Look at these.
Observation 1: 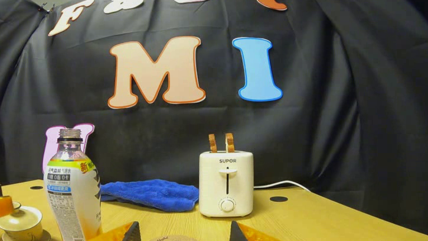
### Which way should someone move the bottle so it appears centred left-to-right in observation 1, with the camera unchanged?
right

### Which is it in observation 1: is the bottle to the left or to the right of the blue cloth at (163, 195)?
left

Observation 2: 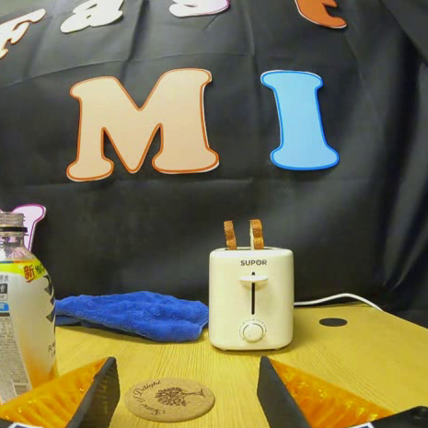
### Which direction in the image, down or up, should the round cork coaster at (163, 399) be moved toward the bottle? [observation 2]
up

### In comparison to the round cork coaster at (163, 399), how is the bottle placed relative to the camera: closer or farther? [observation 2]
closer

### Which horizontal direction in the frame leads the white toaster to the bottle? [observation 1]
left

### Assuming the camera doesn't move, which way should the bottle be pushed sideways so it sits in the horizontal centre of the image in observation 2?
right

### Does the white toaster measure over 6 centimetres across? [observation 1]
Yes

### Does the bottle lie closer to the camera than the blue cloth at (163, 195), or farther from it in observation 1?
closer

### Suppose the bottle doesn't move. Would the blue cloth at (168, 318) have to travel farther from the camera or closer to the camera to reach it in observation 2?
closer

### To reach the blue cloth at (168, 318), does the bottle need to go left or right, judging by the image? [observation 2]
right

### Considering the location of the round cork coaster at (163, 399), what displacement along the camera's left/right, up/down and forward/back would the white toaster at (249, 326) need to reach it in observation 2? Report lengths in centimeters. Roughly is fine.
left: 12, down: 6 and back: 13

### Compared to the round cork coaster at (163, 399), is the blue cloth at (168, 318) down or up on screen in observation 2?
up

